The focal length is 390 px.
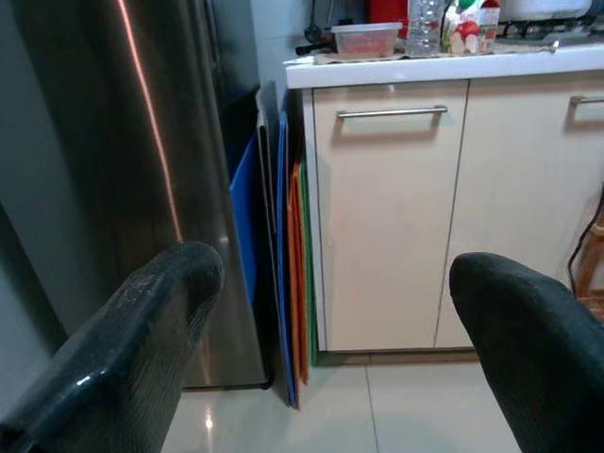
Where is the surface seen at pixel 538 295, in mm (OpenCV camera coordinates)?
(46, 13, 74)

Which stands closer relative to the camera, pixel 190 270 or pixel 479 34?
pixel 190 270

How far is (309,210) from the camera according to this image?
2.631 ft

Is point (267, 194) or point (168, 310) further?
point (267, 194)

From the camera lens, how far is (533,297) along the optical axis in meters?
0.07

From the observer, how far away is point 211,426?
37.12 inches

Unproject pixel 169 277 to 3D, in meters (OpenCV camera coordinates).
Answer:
(-0.027, 0.010, 0.077)

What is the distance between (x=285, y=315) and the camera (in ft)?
2.62

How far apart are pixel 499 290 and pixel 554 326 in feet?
0.05

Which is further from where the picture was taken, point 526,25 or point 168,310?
point 526,25

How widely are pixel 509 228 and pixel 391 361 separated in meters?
0.47

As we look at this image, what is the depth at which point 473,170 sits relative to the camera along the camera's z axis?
75.8cm

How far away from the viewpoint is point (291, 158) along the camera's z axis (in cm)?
75.6

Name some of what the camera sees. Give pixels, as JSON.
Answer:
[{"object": "clear plastic box", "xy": [367, 39]}]

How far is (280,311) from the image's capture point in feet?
2.58

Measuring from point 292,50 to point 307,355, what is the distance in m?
0.82

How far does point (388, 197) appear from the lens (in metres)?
0.79

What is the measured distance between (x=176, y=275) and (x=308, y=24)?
3.615ft
